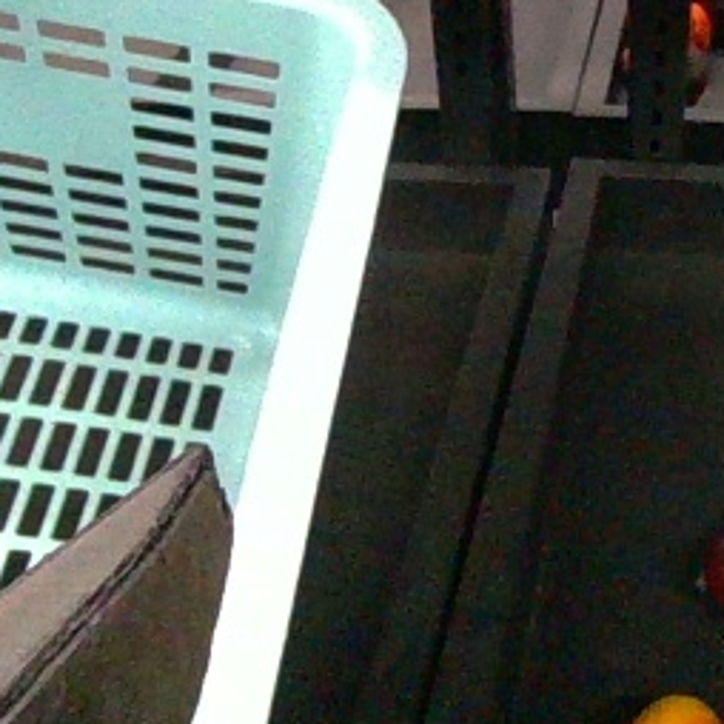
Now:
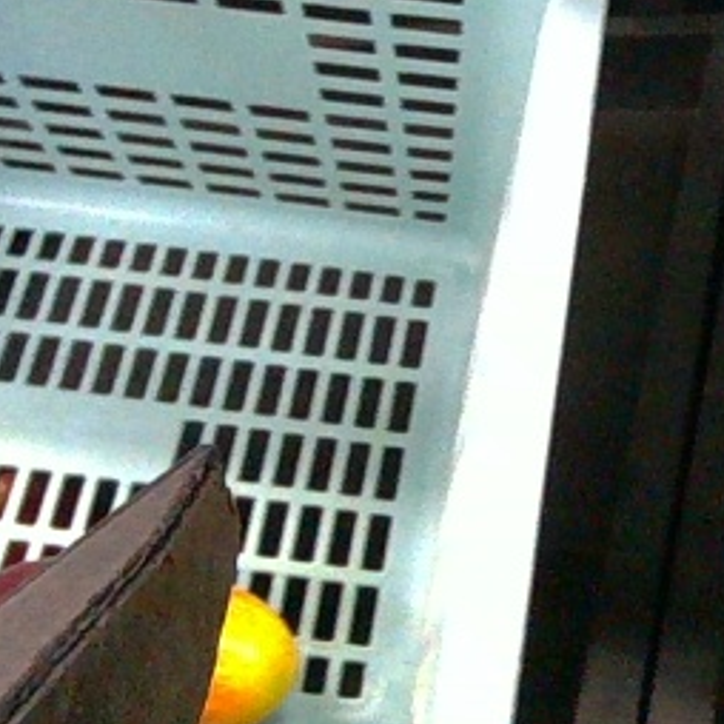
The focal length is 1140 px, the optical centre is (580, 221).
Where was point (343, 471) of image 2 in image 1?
hidden
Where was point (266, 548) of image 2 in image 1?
hidden
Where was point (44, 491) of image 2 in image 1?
out of view
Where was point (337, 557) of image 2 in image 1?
hidden
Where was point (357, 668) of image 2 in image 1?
out of view
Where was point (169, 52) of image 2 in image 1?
out of view
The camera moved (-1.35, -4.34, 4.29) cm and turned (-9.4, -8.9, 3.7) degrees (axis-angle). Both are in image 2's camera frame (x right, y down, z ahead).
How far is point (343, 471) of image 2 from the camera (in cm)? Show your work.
Same point in image 1: hidden, so can't triangulate
Depth by eye ≈ 45.9 cm
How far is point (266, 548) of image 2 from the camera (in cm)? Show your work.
Same point in image 1: hidden, so can't triangulate
Depth by eye ≈ 45.1 cm
